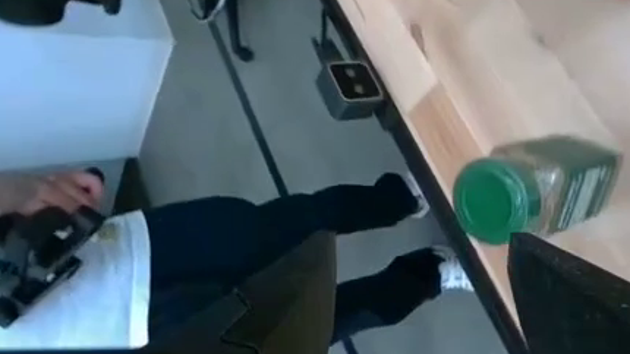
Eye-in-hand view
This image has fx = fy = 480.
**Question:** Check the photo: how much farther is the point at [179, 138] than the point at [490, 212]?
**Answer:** about 2.98 metres

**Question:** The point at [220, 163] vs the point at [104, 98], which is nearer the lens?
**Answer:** the point at [220, 163]

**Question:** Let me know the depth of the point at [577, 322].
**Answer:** about 0.07 metres

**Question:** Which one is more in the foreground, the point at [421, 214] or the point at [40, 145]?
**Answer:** the point at [421, 214]

